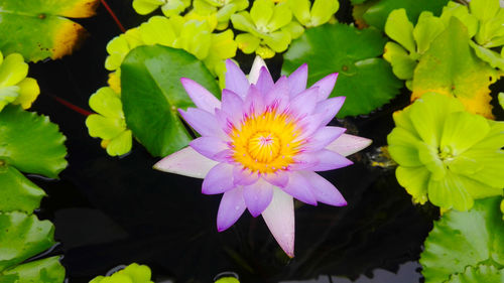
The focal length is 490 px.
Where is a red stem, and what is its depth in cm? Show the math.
Position in the image: (73, 106)
Edges: (51, 96), (94, 113)
Span in pixels = sqrt((94 - 51)^2 + (113 - 96)^2) = 46 px
Actual span: about 3.0 cm
Distance = focal length * actual span / span in pixels = 490 * 3.0 / 46 = 32.0 cm
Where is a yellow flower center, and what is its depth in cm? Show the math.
Position in the image: (266, 142)
Edges: (233, 148), (298, 135)
Span in pixels = sqrt((298 - 233)^2 + (148 - 135)^2) = 66 px
Actual span: about 3.4 cm
Distance = focal length * actual span / span in pixels = 490 * 3.4 / 66 = 25.2 cm
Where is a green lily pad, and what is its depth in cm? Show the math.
Position in the image: (349, 64)
Edges: (299, 37), (396, 94)
Span in pixels = sqrt((396 - 299)^2 + (94 - 37)^2) = 113 px
Actual span: about 7.4 cm
Distance = focal length * actual span / span in pixels = 490 * 7.4 / 113 = 32.1 cm
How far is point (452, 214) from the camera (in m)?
0.279
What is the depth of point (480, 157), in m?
0.280
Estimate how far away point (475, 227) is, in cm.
27.8
